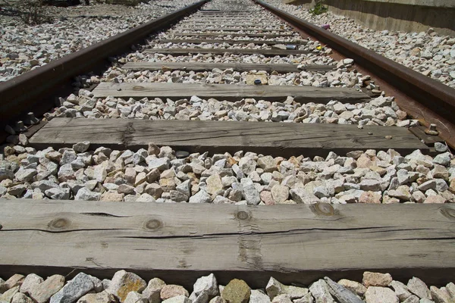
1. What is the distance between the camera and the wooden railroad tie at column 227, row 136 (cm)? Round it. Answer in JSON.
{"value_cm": 136}
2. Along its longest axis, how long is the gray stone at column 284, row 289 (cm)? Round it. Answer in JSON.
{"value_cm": 8}
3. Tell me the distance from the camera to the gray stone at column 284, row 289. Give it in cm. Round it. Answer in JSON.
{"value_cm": 89}
